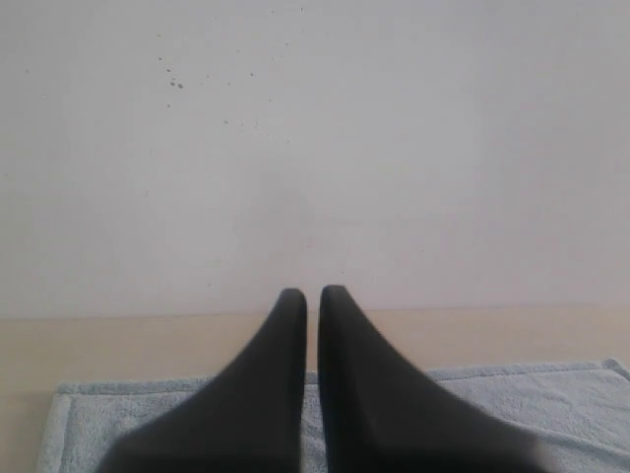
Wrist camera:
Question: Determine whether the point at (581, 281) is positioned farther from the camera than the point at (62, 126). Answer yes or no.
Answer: yes

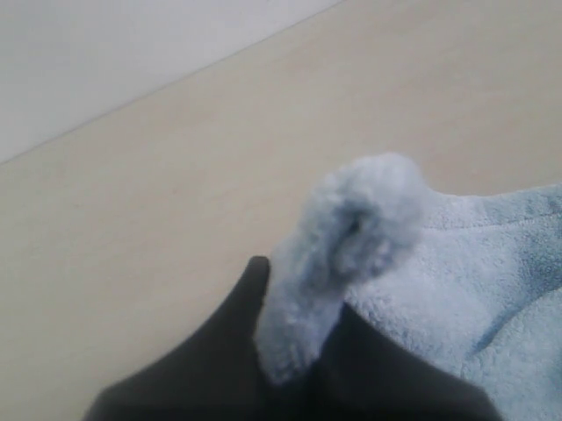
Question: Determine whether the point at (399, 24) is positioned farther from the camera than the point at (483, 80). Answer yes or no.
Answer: yes

